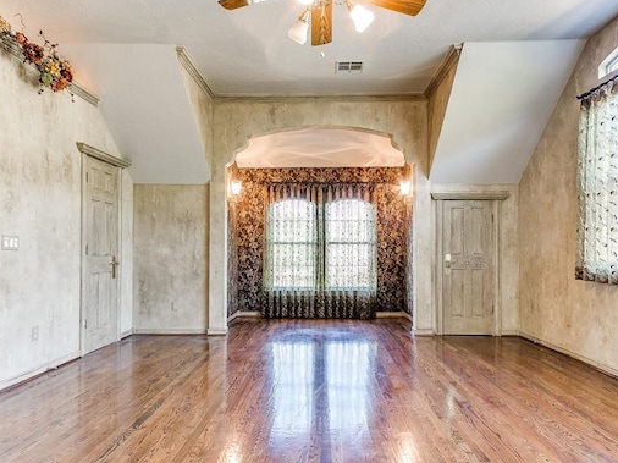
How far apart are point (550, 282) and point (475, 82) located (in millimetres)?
2510

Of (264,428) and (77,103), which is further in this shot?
(77,103)

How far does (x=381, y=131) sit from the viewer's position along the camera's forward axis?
6.18m

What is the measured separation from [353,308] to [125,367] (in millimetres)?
4454

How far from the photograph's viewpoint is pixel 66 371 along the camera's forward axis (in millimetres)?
4244

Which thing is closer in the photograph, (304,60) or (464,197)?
(304,60)

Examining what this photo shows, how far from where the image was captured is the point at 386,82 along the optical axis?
5704mm

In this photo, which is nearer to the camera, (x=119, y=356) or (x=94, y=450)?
(x=94, y=450)

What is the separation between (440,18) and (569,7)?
1.11m

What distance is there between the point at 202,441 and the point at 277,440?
0.46 metres

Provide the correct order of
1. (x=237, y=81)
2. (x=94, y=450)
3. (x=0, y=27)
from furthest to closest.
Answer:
(x=237, y=81), (x=0, y=27), (x=94, y=450)

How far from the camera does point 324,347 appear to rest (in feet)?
17.8

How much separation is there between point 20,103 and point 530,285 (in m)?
6.09

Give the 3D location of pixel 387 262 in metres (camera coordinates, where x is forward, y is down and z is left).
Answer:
(8.23, 0.57, -1.46)

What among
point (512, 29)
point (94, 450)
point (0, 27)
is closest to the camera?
point (94, 450)

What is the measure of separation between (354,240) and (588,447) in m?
5.80

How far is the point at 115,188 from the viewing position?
5798 millimetres

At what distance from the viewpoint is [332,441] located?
8.76 ft

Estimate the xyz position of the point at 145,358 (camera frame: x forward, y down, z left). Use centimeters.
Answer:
(477, 138, 177)

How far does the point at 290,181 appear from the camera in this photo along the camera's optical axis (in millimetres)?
8299

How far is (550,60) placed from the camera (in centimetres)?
486

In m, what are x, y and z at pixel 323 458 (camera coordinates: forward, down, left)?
(2.44, 1.26, -0.08)

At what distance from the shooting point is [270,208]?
829cm
